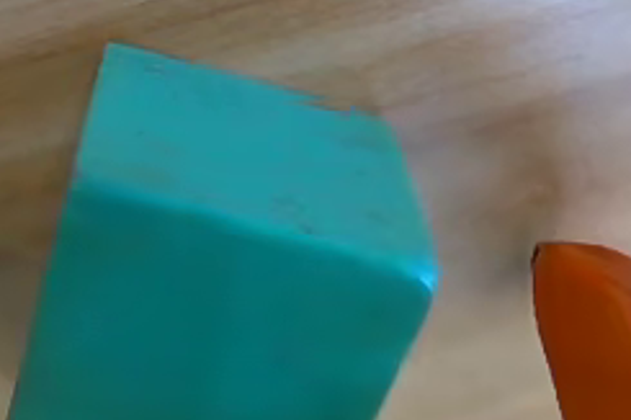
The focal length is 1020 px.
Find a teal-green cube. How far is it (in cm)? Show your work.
Location: (225, 282)
Opposite edges: (55, 253), (409, 345)
Size in the image = √((409 - 55)² + (345 - 253)²) = 366 px
Physical size ≈ 3.9 cm
Depth = focal length × physical size / size in the image = 1020 × 3.9 / 366 = 10.9 cm
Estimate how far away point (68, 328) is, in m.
0.109
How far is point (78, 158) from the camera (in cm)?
10.4
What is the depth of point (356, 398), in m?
0.112
